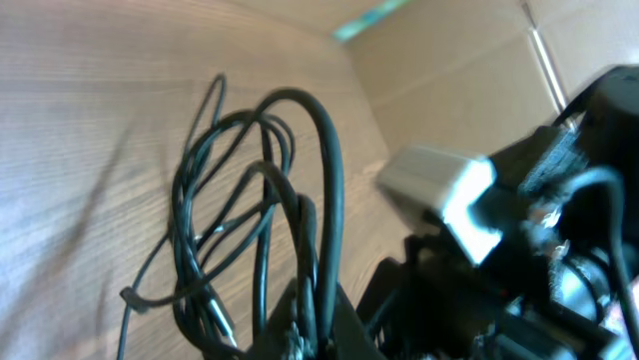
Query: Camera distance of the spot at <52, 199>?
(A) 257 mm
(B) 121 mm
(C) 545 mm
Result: A
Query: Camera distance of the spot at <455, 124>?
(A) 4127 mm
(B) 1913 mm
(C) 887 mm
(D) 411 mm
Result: C
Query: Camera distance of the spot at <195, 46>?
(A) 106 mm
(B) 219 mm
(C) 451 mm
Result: C
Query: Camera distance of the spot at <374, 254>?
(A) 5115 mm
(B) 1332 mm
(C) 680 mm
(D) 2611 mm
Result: C
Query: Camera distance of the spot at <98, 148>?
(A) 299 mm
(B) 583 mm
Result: A
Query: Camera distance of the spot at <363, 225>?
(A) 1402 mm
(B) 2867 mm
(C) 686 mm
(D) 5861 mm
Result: C
